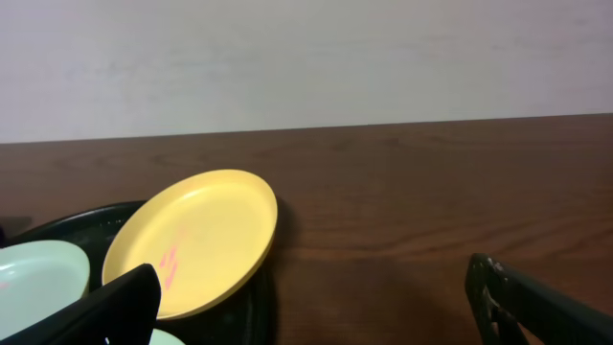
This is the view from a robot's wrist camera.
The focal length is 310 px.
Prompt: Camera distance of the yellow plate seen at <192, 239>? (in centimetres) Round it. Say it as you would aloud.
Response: Thirty-four centimetres

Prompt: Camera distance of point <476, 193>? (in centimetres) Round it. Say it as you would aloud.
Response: Forty centimetres

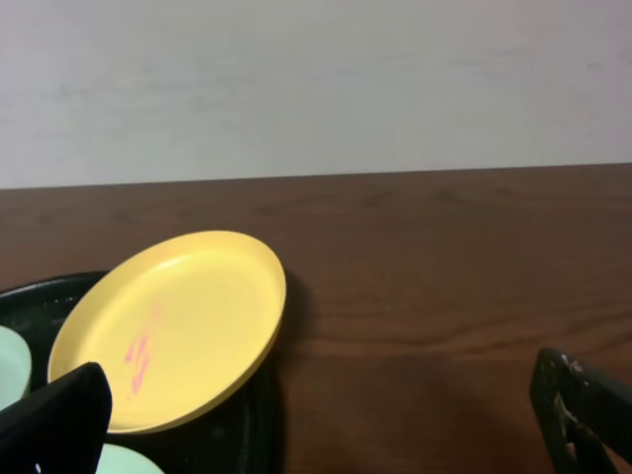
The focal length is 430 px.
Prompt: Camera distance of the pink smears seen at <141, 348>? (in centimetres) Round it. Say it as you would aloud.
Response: Thirty-three centimetres

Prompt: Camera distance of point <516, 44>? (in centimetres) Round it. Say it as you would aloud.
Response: Fifty-one centimetres

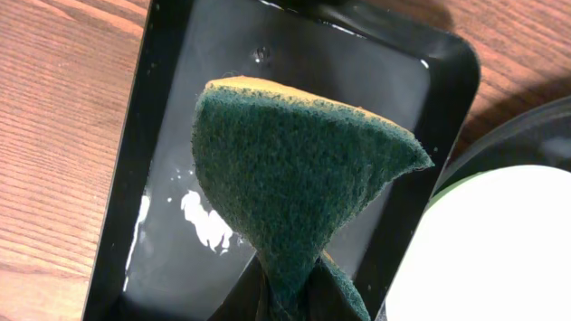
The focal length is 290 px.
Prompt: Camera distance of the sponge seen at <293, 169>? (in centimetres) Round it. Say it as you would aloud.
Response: Seven centimetres

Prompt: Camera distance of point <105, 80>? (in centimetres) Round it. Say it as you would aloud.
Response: Twenty centimetres

